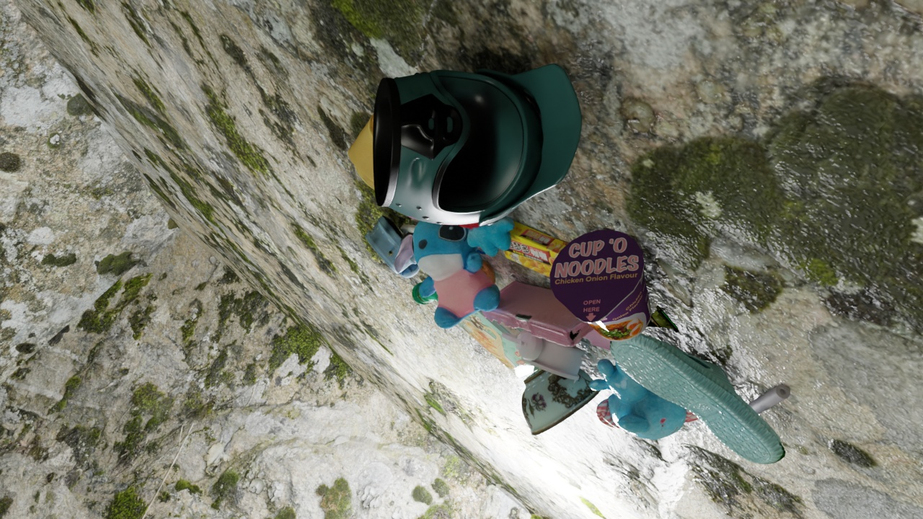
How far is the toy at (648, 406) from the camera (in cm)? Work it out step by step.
Edges: (597, 361), (691, 421)
Real span ≈ 17.7 cm
Span in the image = √((691 - 597)² + (421 - 361)²) = 112 px
Focal length ≈ 660 px
Depth = focal length × real span / span in the image = 660 × 17.7 / 112 = 104.3 cm
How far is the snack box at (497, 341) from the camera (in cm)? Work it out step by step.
Edges: (467, 316), (534, 371)
Real span ≈ 17.0 cm
Span in the image = √((534 - 467)² + (371 - 316)²) = 87 px
Depth = focal length × real span / span in the image = 660 × 17.0 / 87 = 129.0 cm
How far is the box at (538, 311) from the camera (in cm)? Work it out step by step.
Edges: (500, 302), (609, 341)
Real span ≈ 18.9 cm
Span in the image = √((609 - 500)² + (341 - 302)²) = 116 px
Depth = focal length × real span / span in the image = 660 × 18.9 / 116 = 107.5 cm
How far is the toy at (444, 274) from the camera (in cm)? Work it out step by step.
Edges: (418, 222), (468, 316)
Real span ≈ 17.6 cm
Span in the image = √((468 - 418)² + (316 - 222)²) = 106 px
Depth = focal length × real span / span in the image = 660 × 17.6 / 106 = 109.6 cm
